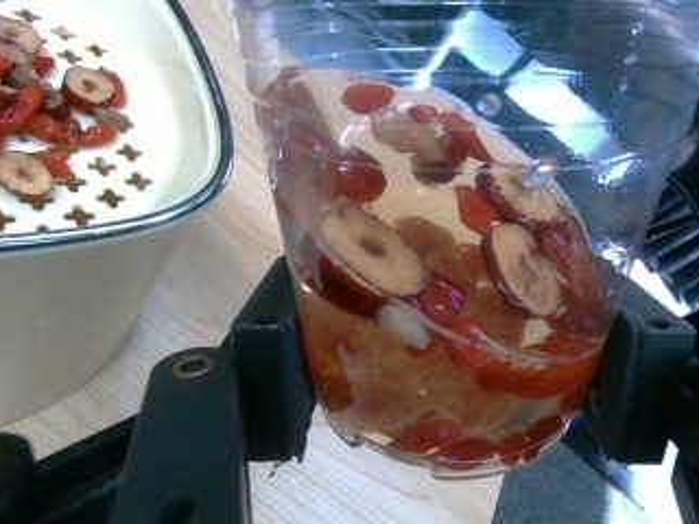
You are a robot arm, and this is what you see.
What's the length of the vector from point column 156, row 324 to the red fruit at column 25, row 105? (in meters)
0.126
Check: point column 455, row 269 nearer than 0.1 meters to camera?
Yes.
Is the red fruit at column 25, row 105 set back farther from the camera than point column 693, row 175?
No.
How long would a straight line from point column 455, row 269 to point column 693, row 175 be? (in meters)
0.850
